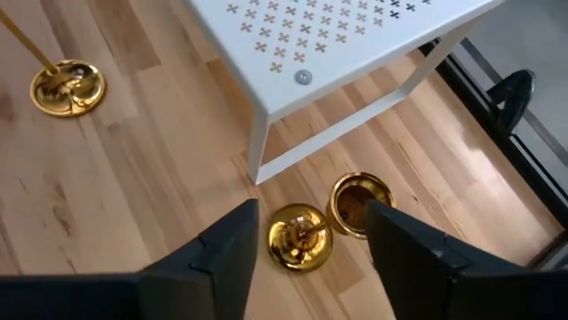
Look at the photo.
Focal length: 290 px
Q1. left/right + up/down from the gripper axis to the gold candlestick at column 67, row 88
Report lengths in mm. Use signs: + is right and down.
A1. -235, -23

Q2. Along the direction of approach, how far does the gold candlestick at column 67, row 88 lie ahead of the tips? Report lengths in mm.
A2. 197

